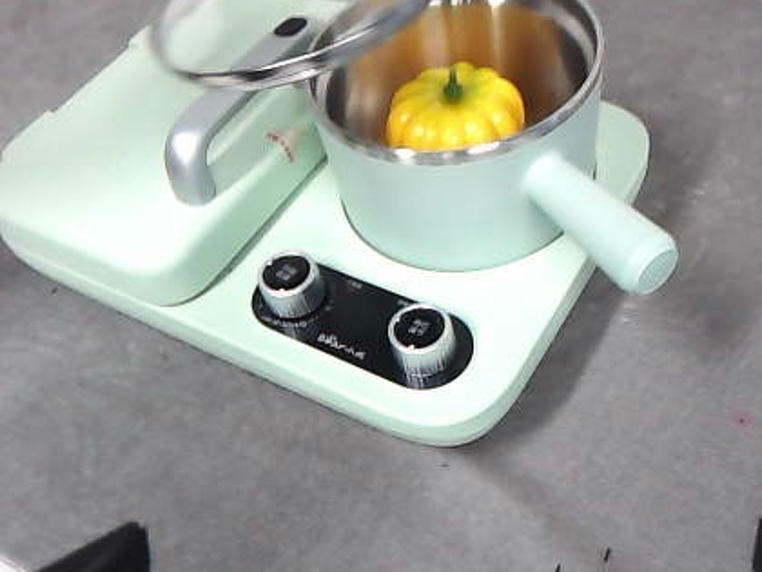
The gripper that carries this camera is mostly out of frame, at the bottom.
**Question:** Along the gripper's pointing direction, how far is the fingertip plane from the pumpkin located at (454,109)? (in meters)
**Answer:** 0.375 m.

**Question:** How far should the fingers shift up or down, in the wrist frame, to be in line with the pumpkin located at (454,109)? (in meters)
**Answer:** Up: 0.032 m.

